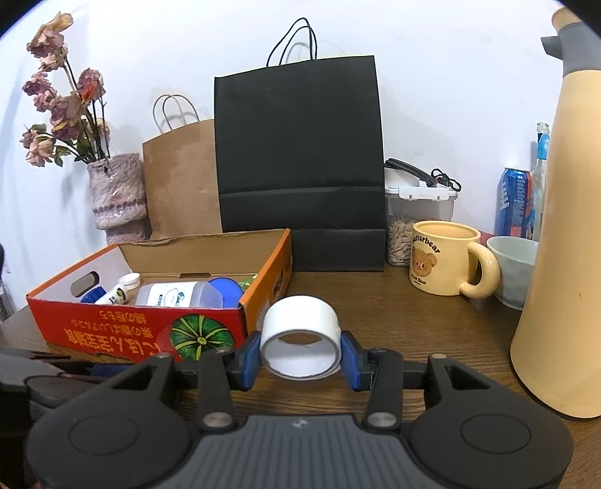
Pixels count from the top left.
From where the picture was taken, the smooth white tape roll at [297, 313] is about 13.3 cm away.
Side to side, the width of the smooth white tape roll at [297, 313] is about 3.8 cm.
